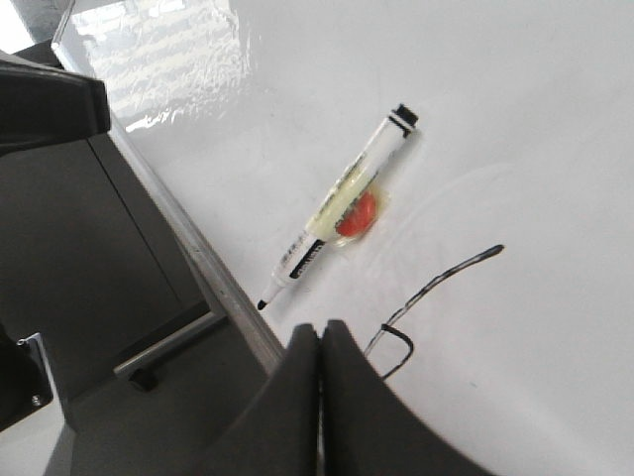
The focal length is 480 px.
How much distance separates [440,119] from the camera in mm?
258

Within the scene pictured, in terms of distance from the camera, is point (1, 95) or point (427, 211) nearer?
point (1, 95)

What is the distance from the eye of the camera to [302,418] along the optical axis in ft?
0.240

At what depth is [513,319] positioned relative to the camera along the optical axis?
211 millimetres

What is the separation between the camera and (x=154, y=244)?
117.2cm

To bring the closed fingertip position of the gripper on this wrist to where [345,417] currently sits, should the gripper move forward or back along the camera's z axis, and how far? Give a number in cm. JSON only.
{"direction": "back", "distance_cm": 4.4}

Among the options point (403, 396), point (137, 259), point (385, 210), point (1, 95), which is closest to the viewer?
point (1, 95)

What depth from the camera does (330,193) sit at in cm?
27.0

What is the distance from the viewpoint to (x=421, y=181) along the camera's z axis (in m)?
0.258

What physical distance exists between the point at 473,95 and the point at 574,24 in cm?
5.2

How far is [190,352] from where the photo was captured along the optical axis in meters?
1.347

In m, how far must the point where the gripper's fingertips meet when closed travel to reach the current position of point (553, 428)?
0.126

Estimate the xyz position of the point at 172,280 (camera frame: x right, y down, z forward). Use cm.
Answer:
(-38.5, 13.6, 126.3)

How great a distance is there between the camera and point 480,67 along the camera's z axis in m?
0.247

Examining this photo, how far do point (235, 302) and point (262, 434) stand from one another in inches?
10.76

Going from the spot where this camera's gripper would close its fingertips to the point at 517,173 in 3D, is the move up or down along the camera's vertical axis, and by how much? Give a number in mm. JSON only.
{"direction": "up", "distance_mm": 57}

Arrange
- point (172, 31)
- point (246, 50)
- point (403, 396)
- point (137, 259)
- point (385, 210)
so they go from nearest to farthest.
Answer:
point (403, 396) → point (385, 210) → point (246, 50) → point (172, 31) → point (137, 259)

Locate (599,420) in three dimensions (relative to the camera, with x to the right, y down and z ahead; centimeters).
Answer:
(10.4, 7.2, 18.2)

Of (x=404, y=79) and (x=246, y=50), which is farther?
(x=246, y=50)

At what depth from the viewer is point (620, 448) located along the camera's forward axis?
176 mm

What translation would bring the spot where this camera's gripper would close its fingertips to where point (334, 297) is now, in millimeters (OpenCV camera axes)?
(7, 9, 164)

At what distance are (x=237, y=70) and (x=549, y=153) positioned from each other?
274 millimetres

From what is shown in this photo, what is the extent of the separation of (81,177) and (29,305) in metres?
0.350

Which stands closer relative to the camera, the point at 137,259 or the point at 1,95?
the point at 1,95

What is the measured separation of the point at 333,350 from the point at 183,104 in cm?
40.7

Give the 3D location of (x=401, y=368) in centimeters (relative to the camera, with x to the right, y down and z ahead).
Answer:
(4.0, 7.0, 24.1)

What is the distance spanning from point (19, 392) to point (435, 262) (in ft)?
1.231
